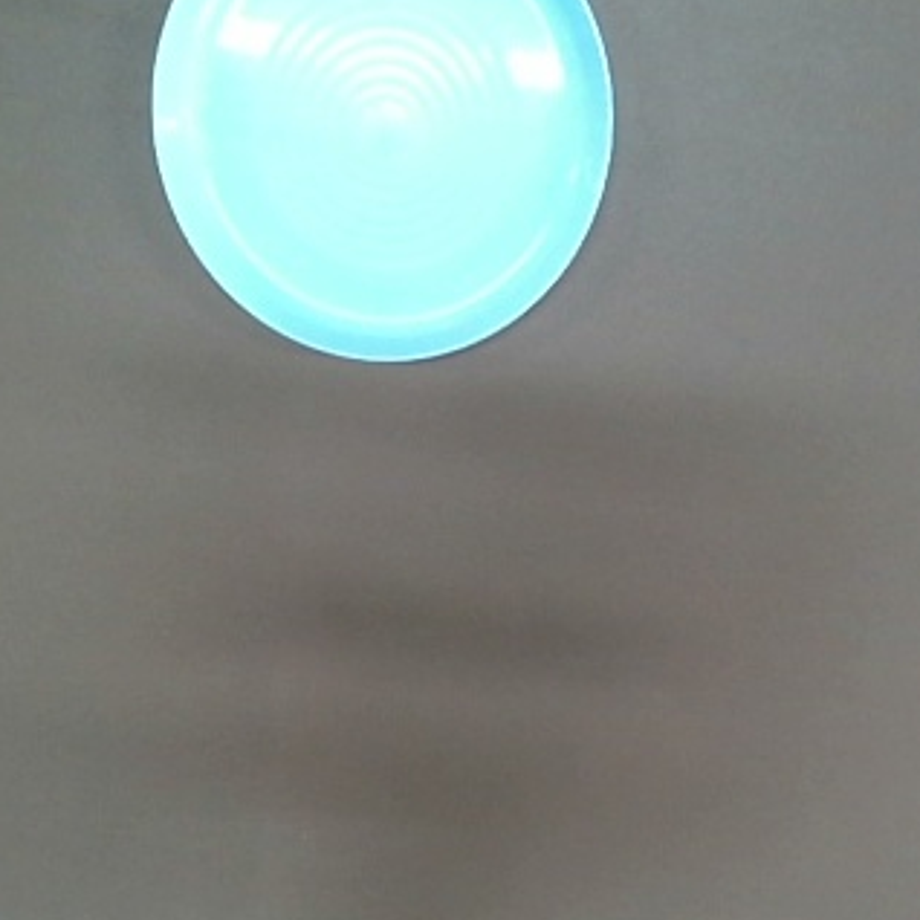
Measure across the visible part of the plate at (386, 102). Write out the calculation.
Actual size ≈ 18.5 cm
Opposite edges: (154, 141), (611, 141)
Apparent size = 611 - 154 = 457 px
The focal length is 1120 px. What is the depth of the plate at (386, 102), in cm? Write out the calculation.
Depth = focal length * actual size / apparent size = 1120 * 18.5 / 457 = 45.3 cm
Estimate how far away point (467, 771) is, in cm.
57.5
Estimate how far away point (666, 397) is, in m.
0.504
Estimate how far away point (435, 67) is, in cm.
45.3
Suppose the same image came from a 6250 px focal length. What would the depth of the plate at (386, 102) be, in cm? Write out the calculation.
Depth = focal length * actual size / apparent size = 6250 * 18.5 / 457 = 253.0 cm
